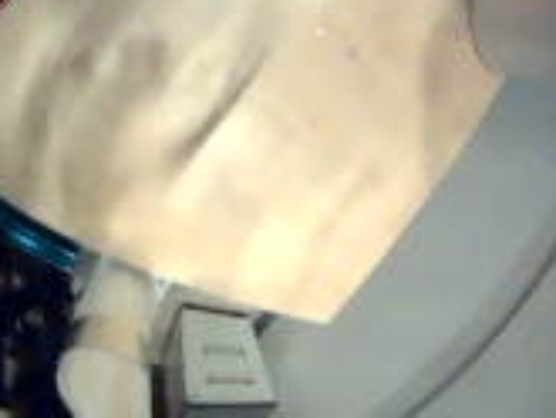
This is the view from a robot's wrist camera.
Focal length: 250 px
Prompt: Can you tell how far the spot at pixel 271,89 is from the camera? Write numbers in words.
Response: Twenty-five centimetres

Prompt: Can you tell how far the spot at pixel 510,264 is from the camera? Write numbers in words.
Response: Fifty-one centimetres

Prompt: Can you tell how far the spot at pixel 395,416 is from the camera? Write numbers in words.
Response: Sixty-one centimetres

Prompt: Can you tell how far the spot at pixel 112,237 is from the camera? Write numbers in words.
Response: Twenty-seven centimetres

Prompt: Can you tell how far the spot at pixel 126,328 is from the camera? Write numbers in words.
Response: Twenty-three centimetres

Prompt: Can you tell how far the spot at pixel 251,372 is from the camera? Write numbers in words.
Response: One hundred five centimetres

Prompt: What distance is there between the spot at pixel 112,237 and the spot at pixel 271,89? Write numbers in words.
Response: Twenty-four centimetres

